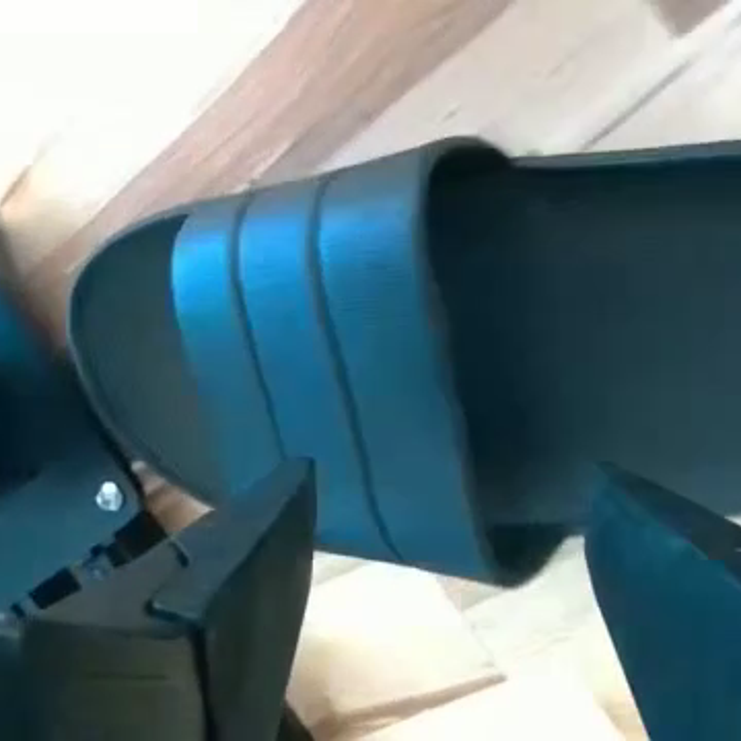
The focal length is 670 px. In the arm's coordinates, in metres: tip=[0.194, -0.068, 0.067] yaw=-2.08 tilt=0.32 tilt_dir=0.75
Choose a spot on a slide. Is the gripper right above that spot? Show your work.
Slide: at (562, 353)
Going straight down, the gripper lands at: (516, 394)
Gap right in the image ≈ 0.011 m
Gap up in the image ≈ 0.012 m
Image right, in the arm's axes = (cos(yaw), sin(yaw)) = (cos(-2.08), sin(-2.08)) = (-0.487, -0.873)
Image up, in the arm's axes = (-sin(yaw), cos(yaw)) = (0.873, -0.487)
Move = gap right × image right + gap up × image up = 0.011 × (-0.487, -0.873) + 0.012 × (0.873, -0.487) = (0.005, -0.015) m
Goal = tip + move = (0.194, -0.068) + (0.005, -0.015) = (0.199, -0.083) m
Length of the move = √(0.005² + (-0.015)²) = 0.016 m
Lined up (within 0.02 m)? 0.016 < 0.02, so yes
